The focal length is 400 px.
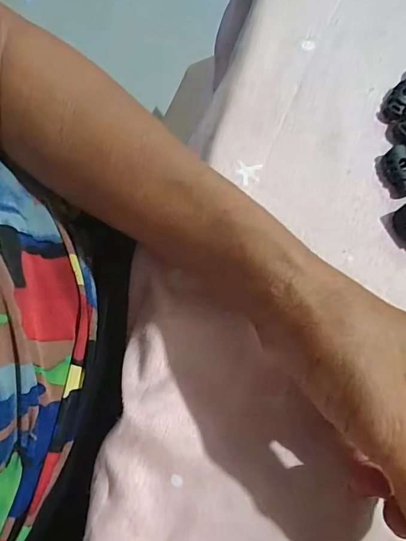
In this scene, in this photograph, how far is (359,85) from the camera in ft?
0.911

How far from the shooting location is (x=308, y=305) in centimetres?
15.5

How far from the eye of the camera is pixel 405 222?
0.802 feet

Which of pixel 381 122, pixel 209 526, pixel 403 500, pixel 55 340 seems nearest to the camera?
pixel 403 500

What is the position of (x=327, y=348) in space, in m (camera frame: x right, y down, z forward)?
(0.044, 0.029, 0.147)

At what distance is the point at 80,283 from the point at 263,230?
115 mm

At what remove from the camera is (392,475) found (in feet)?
0.467

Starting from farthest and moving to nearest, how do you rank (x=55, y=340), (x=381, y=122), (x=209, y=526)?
(x=381, y=122), (x=55, y=340), (x=209, y=526)

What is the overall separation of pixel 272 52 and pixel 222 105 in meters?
0.049

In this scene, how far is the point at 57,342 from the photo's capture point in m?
0.215

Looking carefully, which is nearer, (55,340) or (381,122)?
(55,340)

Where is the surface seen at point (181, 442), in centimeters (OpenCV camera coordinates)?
(-1.1, 8.7, 19.6)

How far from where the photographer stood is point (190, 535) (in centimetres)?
18.8

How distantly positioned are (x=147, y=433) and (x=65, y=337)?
2.75 inches

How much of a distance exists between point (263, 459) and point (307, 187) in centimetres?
15.8

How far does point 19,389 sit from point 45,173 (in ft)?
0.397

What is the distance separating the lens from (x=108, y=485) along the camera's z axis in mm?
192

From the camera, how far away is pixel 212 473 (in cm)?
19.6

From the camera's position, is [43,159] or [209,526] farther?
[43,159]

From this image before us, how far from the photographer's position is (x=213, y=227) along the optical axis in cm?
18.0

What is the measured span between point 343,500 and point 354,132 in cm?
21.4

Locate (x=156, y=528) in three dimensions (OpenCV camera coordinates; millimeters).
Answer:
(-23, 127, 186)

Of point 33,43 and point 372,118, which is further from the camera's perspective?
point 372,118
